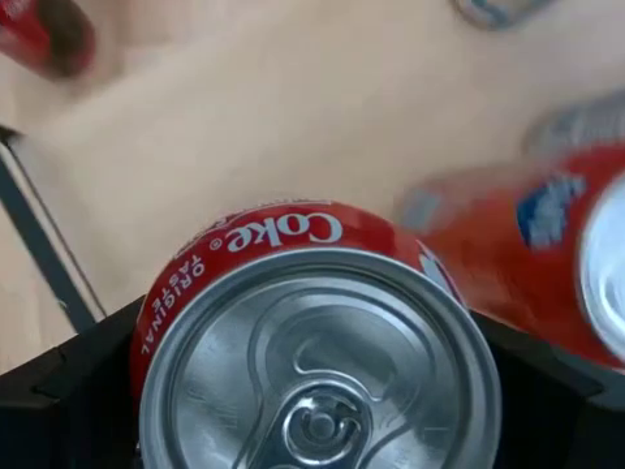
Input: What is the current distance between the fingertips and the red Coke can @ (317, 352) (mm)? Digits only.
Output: 40
